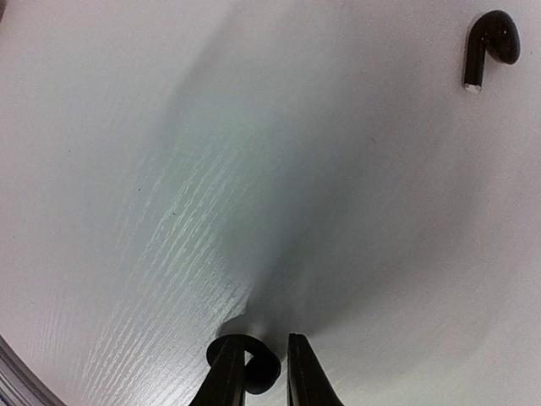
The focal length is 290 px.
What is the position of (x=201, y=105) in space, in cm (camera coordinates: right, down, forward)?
(-2.0, -3.2, 9.0)

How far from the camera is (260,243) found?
0.094 metres

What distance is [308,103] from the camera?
0.084 meters

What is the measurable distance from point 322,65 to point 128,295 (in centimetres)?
11.4

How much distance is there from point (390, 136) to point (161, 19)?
89 mm

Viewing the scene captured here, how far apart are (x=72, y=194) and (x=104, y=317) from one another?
0.190 feet

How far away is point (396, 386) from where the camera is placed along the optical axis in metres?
0.095

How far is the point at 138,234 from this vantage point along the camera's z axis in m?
0.102

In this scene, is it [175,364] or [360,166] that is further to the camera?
[175,364]

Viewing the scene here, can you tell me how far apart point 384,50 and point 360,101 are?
19 millimetres

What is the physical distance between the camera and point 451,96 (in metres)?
0.075

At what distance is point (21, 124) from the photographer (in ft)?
0.348

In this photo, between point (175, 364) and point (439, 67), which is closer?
point (439, 67)

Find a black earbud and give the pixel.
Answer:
(264, 374)

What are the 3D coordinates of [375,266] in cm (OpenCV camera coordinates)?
(3.6, 2.1, 8.9)

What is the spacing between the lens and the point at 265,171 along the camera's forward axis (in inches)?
3.54

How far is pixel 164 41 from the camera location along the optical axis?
0.088m
